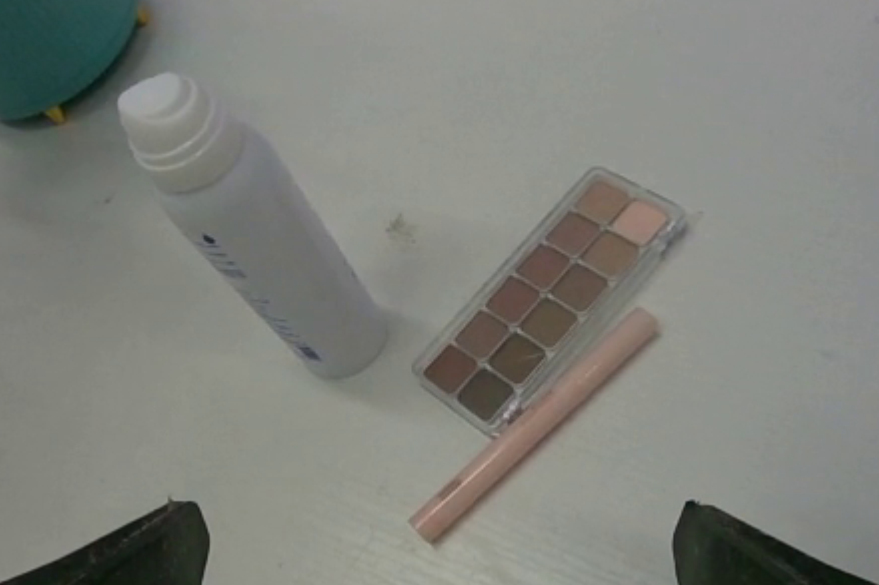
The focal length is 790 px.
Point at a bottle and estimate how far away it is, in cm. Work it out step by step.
Position in the image: (262, 234)
Edge pixels: (203, 257), (302, 191)
Size in the image = √((302 - 203)² + (257 - 191)²) = 119 px
Real size ≈ 4.2 cm
Distance from the camera = focal length · real size / size in the image = 790 · 4.2 / 119 = 27.9 cm
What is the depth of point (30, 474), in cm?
39.1
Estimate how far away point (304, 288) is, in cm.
30.5
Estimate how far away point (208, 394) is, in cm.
37.9
